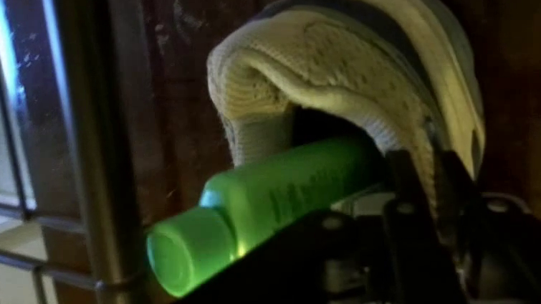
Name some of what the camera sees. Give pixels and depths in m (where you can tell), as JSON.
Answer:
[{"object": "green bottle", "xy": [284, 189], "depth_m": 0.170}, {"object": "rack bar", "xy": [83, 74]}]

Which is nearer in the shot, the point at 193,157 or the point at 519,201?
the point at 519,201

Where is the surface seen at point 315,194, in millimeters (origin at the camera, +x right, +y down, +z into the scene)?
(15, 14, 176)

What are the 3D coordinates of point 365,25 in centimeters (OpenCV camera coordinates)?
(3.3, -4.4, 17.7)

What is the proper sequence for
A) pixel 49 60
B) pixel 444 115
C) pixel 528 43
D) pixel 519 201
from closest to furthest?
pixel 444 115
pixel 528 43
pixel 519 201
pixel 49 60

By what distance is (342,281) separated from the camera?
0.399ft

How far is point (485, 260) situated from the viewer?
116 mm

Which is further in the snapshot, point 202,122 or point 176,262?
point 202,122

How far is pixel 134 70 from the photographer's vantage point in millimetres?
353

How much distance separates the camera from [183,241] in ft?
0.51

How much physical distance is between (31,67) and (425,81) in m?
0.34

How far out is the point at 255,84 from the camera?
0.18 metres

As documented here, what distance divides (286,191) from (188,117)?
178 millimetres

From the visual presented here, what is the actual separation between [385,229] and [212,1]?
0.719 ft

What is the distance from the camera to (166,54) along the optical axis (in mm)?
333

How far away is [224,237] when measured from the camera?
0.522 feet

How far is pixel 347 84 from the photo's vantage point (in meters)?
0.17

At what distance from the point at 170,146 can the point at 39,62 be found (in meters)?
0.14
